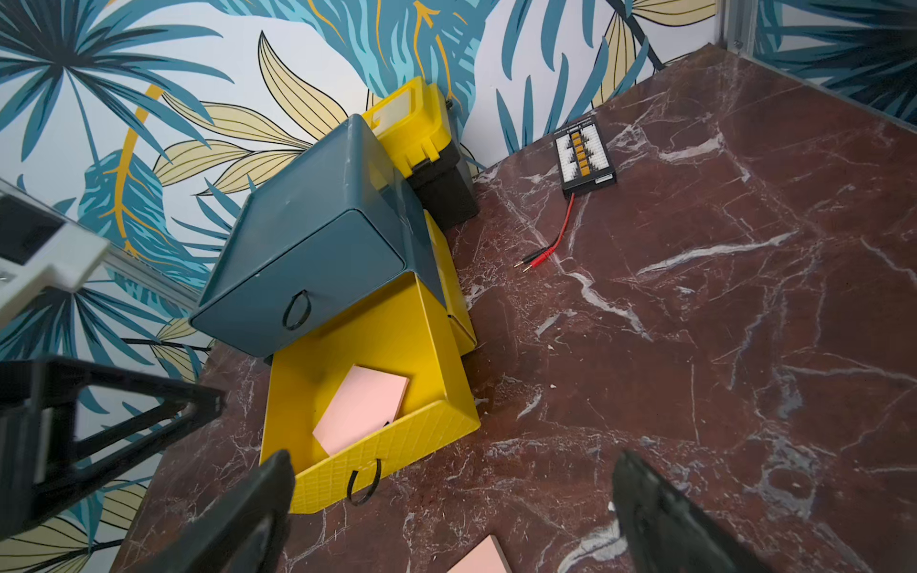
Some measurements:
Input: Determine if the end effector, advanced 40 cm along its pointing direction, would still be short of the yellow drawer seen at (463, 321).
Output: nope
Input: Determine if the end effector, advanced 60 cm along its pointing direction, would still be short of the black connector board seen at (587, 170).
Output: nope
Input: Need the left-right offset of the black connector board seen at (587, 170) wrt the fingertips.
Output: 0.185 m to the right
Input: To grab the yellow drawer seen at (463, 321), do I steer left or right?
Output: right
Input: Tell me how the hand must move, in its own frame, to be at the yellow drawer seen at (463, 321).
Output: 0.013 m to the right, 0.118 m down, 0.256 m forward
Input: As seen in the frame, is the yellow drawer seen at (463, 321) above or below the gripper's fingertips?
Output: above
